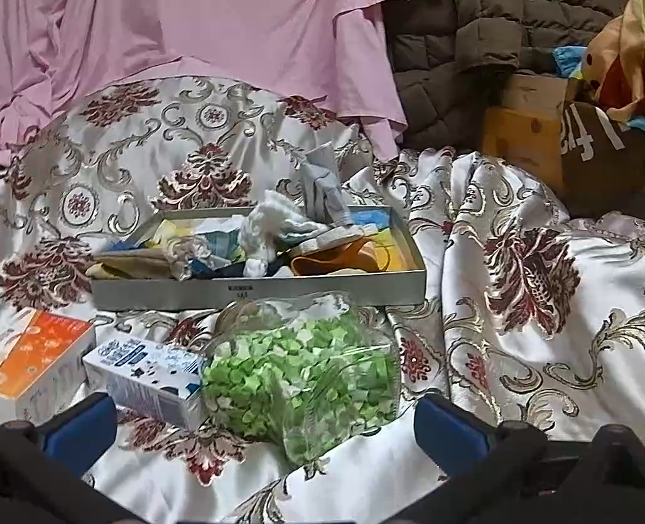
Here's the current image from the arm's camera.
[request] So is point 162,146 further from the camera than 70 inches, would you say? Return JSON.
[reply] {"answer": false}
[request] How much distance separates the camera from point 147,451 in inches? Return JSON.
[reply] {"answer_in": 11.3}
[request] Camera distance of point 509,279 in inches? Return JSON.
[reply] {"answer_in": 17.9}
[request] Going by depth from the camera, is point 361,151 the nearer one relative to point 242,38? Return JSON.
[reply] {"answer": true}
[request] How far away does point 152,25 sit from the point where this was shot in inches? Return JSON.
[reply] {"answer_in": 41.4}
